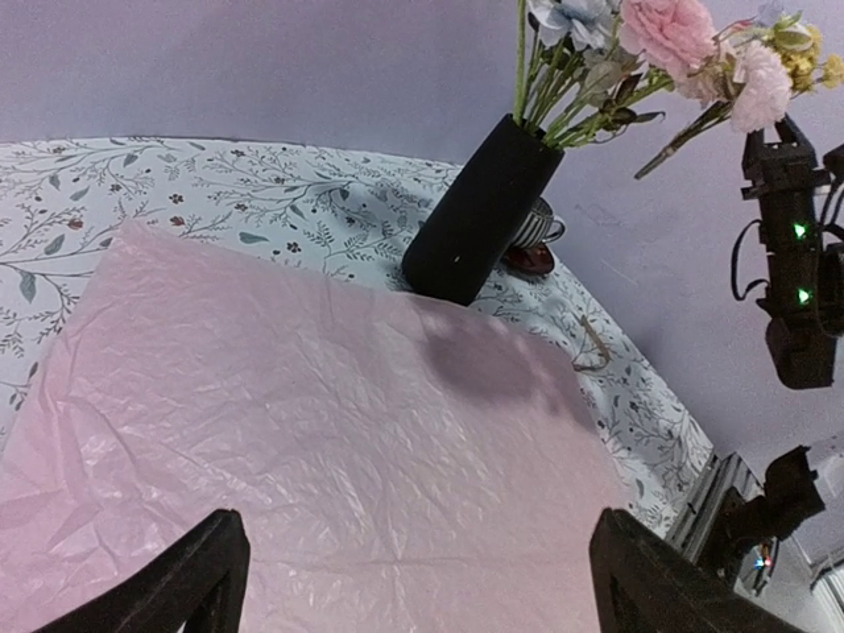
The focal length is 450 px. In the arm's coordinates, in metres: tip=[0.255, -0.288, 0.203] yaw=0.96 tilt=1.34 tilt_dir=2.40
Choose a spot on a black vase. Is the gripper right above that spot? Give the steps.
Black vase: pixel (476, 220)
Going straight down, the gripper lands at: (264, 626)
Offset right in the image ≈ 0.105 m
Offset up in the image ≈ 0.353 m
Image right, in the arm's axes = (cos(yaw), sin(yaw)) = (cos(0.96), sin(0.96)) = (0.574, 0.819)
Image up, in the arm's axes = (-sin(yaw), cos(yaw)) = (-0.819, 0.574)
Move = offset right · image right + offset up · image up = 0.105 · (0.574, 0.819) + 0.353 · (-0.819, 0.574) = (-0.229, 0.289) m
New position = tip + move = (0.255, -0.288) + (-0.229, 0.289) = (0.026, 0.001) m
Length of the move = √((-0.229)² + 0.289²) = 0.369 m
Lined up (within 0.02 m)? 0.369 ≥ 0.02, so no
